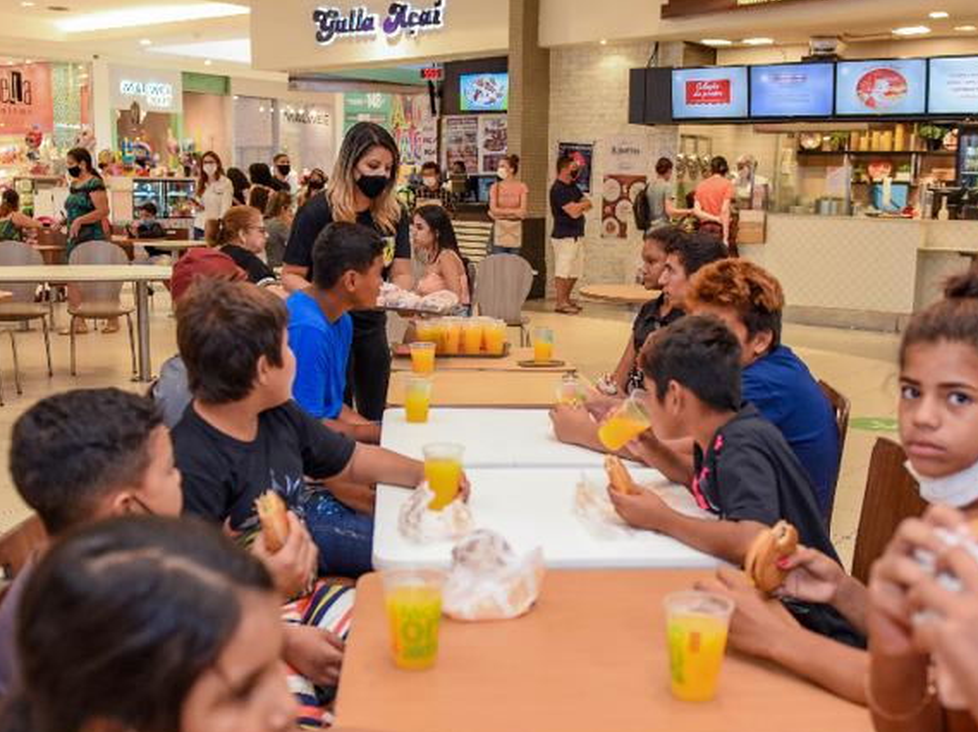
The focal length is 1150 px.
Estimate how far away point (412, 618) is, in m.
1.699
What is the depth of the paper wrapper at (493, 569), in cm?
190.7
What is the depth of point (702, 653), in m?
1.597
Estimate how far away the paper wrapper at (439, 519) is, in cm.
232.4
